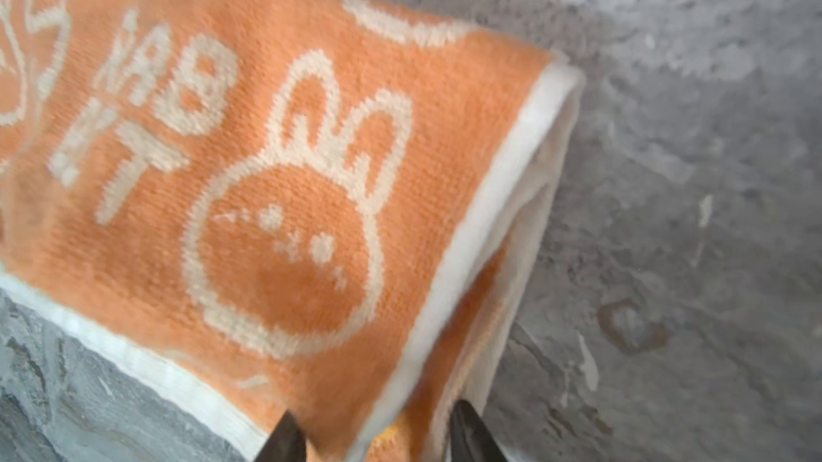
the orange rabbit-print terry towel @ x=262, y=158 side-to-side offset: left 1.1 inches
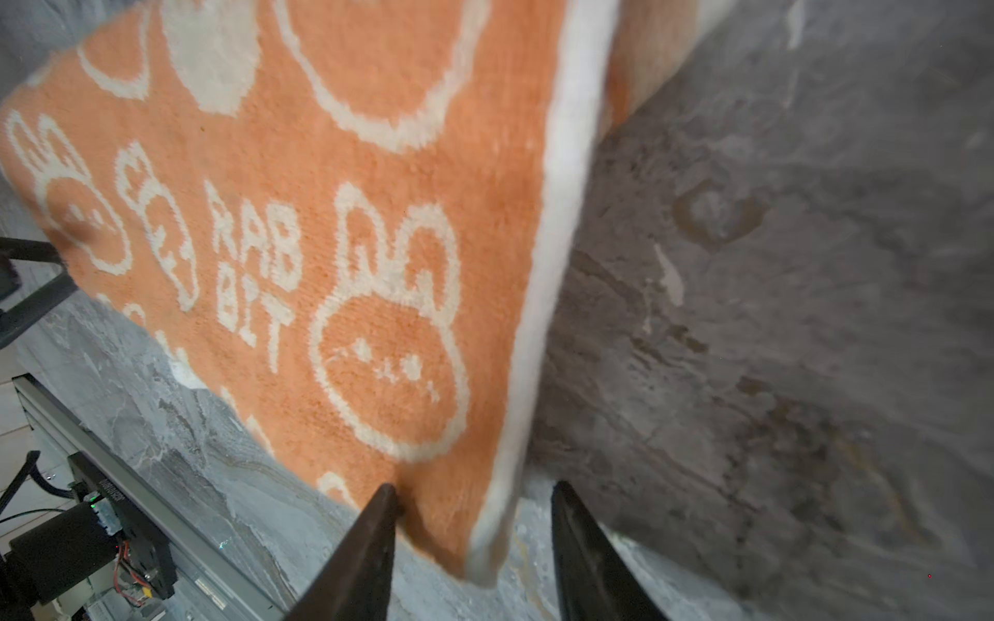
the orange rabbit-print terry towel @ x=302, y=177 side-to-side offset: left 1.7 inches
